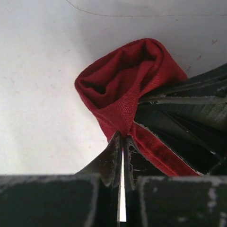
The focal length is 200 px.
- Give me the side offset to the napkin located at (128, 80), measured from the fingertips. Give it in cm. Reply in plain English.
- Relative to the jaws, the side-to-side position of the napkin located at (128, 80) is 0.3 cm to the right.
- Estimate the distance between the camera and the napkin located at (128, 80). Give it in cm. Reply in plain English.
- The scene depth at the napkin located at (128, 80) is 14.4 cm.
